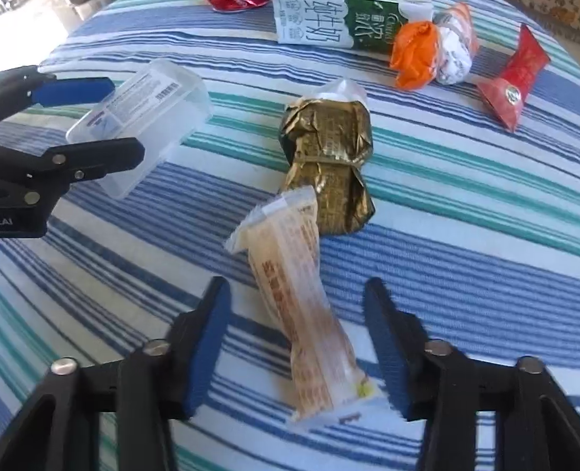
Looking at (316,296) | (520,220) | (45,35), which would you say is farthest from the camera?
(45,35)

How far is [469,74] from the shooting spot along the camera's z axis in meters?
0.20

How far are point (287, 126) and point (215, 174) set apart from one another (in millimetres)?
52

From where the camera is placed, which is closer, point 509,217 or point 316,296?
point 316,296

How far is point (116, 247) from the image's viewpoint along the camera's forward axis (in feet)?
0.55

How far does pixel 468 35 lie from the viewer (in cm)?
17.3

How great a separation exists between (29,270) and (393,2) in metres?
0.31

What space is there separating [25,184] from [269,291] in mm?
112

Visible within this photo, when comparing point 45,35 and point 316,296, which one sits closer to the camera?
point 316,296

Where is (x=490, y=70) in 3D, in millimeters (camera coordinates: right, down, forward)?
(164, -130, 202)

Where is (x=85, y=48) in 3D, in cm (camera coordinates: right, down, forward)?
(-23.9, -20.8, 27.4)

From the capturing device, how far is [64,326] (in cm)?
14.9

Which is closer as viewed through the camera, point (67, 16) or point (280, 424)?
point (280, 424)

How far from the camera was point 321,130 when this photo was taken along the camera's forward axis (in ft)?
0.51

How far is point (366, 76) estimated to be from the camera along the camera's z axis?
207 millimetres

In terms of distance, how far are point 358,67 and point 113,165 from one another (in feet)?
0.59

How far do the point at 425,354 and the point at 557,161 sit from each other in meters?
0.19

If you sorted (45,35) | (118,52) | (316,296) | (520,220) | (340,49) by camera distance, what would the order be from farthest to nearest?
(45,35), (118,52), (340,49), (520,220), (316,296)

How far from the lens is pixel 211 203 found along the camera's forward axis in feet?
0.57

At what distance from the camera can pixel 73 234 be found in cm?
17.2

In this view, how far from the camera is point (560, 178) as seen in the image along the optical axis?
158mm

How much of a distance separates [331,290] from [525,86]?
19.2cm

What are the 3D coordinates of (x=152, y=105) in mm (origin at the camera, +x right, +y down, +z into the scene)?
(-80, -74, 166)
